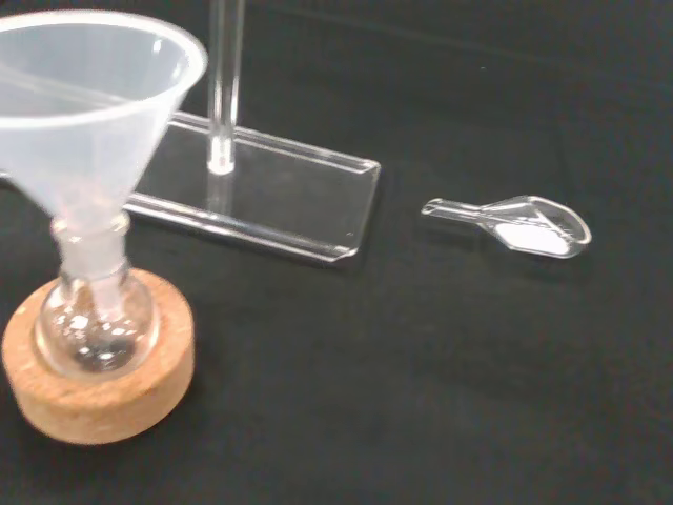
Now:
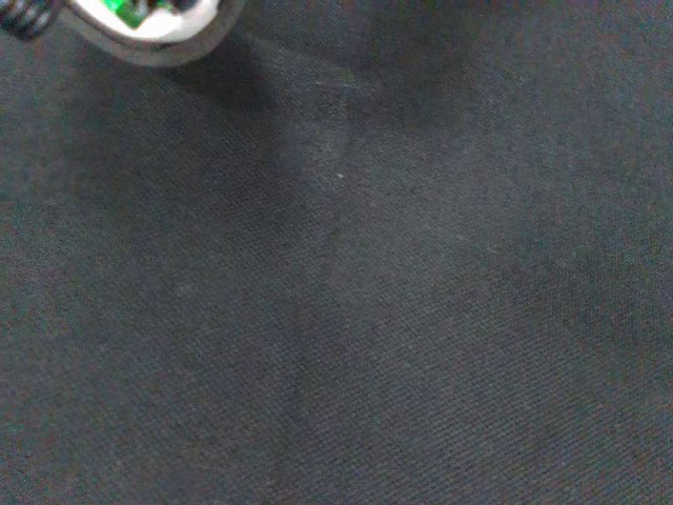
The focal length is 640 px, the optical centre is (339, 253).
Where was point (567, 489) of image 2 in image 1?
out of view
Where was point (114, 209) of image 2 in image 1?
[535, 334]
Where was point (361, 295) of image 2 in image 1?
[614, 356]
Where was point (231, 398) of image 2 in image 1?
[589, 383]
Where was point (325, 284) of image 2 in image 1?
[602, 353]
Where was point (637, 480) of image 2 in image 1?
out of view
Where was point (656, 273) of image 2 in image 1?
out of view
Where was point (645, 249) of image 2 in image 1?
out of view
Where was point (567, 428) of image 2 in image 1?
out of view
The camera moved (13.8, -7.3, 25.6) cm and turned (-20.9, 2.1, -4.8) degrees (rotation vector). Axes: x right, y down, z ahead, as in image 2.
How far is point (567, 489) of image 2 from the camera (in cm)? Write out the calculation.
Match in image 1: out of view, so can't triangulate
Depth ≈ 10.9 cm
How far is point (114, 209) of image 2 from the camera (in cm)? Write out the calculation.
Match in image 1: (535, 334)
Lens distortion: small
Without the rotation = (535, 334) rotated by (20.9, -2.1, 4.8) degrees = (515, 113)
Parallax in x = 515 - 114 = 401 px
Pixels from centre = 515 - 339 = 176 px
Depth = (focal length × move right - pixels from centre × move ahead) / parallax = (640 × 13.8 - 176 × 25.6) / 401 = (8832 - 4505.6) / 401 = 4326.4 / 401 = 10.8 cm
